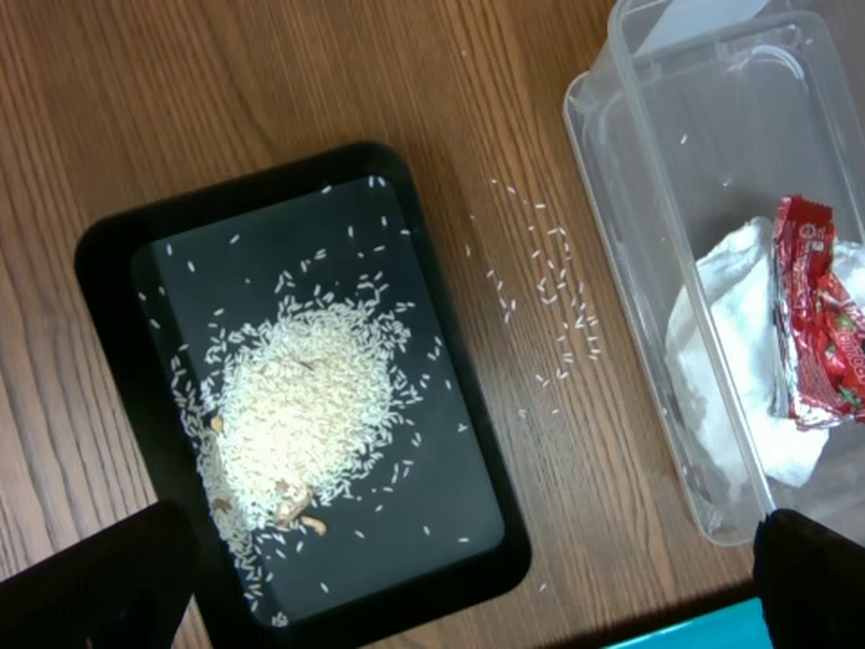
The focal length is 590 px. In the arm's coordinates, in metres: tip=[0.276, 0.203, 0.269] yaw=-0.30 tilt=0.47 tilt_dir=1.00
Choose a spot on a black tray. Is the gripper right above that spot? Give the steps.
Black tray: pixel (408, 575)
Going straight down, the gripper lands at: (418, 377)
Offset right in the image ≈ -0.005 m
Offset up in the image ≈ -0.126 m
Image right, in the arm's axes = (cos(yaw), sin(yaw)) = (cos(-0.30), sin(-0.30)) = (0.955, -0.296)
Image up, in the arm's axes = (-sin(yaw), cos(yaw)) = (0.296, 0.955)
Move = offset right * image right + offset up * image up = -0.005 * (0.955, -0.296) + (-0.126) * (0.296, 0.955) = (-0.042, -0.119) m
Goal = tip + move = (0.276, 0.203) + (-0.042, -0.119) = (0.234, 0.084) m
Distance to move = sqrt((-0.042)^2 + (-0.119)^2) = 0.126 m
Lined up (within 0.02 m)? 0.126 >= 0.02, so no
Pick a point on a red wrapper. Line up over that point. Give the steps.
Red wrapper: pixel (840, 381)
Going straight down, the gripper lands at: (418, 377)
Offset right in the image ≈ 0.237 m
Offset up in the image ≈ 0.004 m
Image right, in the arm's axes = (cos(yaw), sin(yaw)) = (cos(-0.30), sin(-0.30)) = (0.955, -0.296)
Image up, in the arm's axes = (-sin(yaw), cos(yaw)) = (0.296, 0.955)
Move = offset right * image right + offset up * image up = 0.237 * (0.955, -0.296) + 0.004 * (0.296, 0.955) = (0.228, -0.066) m
Goal = tip + move = (0.276, 0.203) + (0.228, -0.066) = (0.504, 0.137) m
Distance to move = sqrt(0.228^2 + (-0.066)^2) = 0.237 m
Already lined up (within 0.02 m)? 0.237 >= 0.02, so no
